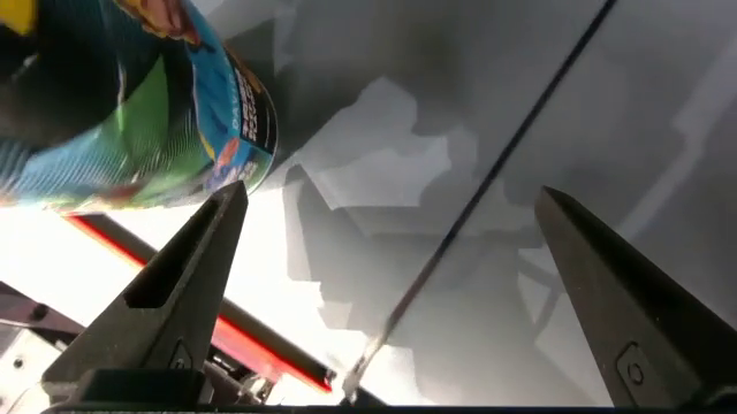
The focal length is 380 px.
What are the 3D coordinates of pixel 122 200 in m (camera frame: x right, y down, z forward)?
(-0.056, -0.001, 0.086)

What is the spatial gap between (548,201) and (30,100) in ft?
0.39

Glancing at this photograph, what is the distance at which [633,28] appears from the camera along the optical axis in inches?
7.17

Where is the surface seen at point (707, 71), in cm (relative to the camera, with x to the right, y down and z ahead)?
(16.5, -6.5, 18.3)

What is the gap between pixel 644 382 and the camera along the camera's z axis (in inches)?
2.92

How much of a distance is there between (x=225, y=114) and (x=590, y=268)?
10.3cm

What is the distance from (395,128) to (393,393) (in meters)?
0.13

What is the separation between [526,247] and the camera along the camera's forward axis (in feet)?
0.60

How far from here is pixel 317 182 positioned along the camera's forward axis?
0.601 feet

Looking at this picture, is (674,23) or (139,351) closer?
(139,351)

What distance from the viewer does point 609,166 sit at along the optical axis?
186 millimetres

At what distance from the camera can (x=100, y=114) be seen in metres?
0.06

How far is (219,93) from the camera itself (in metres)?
0.10

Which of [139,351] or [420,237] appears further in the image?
[420,237]

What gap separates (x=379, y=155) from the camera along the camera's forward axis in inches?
7.26

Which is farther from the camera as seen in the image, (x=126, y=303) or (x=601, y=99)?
(x=601, y=99)

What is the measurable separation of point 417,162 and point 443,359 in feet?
0.31

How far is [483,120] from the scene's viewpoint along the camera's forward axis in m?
0.18

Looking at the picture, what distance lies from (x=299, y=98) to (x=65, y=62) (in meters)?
0.14

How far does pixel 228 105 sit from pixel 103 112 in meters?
0.05

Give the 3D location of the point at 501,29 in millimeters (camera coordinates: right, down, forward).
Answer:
(65, -86, 183)
